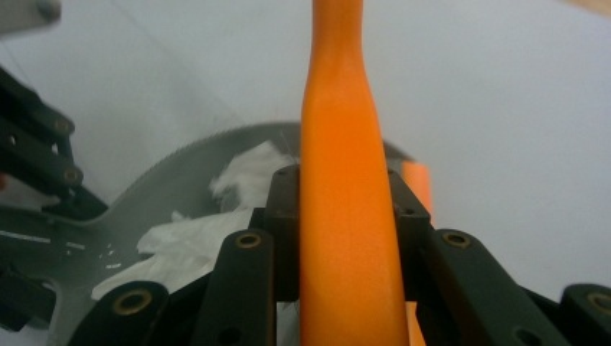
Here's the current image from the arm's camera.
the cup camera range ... no cup in this image
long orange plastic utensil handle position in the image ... (346, 216)
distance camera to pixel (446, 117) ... 21.0 cm
